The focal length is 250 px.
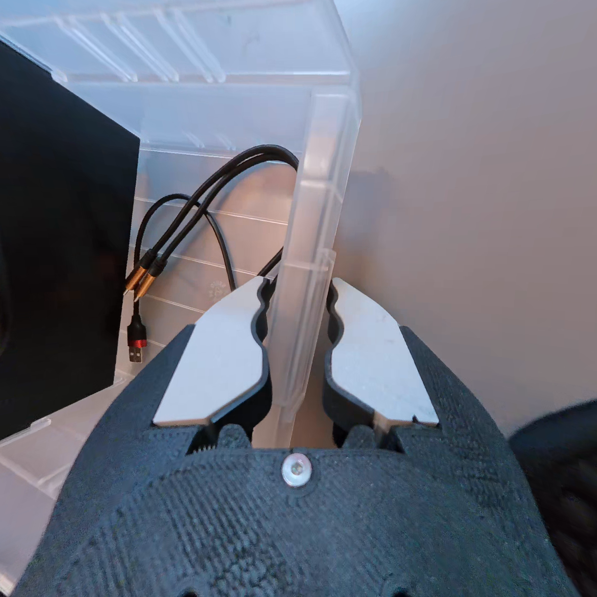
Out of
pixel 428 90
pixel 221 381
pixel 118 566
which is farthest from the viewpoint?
pixel 428 90

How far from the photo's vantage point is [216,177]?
0.148m

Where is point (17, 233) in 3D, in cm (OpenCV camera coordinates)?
(-13.5, -3.1, 12.1)

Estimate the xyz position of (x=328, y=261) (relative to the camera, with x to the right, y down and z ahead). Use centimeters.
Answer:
(1.3, -1.7, 11.2)

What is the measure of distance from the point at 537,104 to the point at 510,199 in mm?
41

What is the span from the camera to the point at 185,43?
8.7cm

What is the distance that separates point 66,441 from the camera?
6.28 inches

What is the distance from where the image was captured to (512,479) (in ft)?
0.171

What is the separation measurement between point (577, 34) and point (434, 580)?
19.6cm

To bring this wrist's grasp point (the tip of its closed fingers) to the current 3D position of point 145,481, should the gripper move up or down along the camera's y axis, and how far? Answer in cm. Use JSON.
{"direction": "down", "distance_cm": 4.6}

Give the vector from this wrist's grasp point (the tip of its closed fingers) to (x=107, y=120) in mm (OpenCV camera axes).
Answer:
(-110, -94, 0)

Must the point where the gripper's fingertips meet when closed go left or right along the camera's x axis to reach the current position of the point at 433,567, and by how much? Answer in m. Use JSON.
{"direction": "right", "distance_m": 0.021}

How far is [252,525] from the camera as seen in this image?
43mm

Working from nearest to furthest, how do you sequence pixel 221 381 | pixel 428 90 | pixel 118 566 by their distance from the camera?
pixel 118 566 → pixel 221 381 → pixel 428 90

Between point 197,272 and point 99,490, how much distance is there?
13.7 cm

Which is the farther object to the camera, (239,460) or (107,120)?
(107,120)

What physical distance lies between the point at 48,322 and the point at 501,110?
10.29 inches

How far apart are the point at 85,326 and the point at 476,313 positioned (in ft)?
0.773

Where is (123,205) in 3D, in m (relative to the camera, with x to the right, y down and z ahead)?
(-0.117, -0.062, 0.167)

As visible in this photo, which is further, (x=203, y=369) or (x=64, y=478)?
(x=64, y=478)

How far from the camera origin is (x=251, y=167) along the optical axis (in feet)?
0.503

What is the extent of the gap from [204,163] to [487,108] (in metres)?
0.155

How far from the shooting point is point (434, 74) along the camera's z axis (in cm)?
12.4

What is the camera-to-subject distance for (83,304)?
6.32 inches

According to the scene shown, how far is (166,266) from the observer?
0.178 meters

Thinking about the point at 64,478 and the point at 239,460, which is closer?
the point at 239,460

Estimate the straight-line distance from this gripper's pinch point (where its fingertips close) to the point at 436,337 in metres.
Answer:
0.081
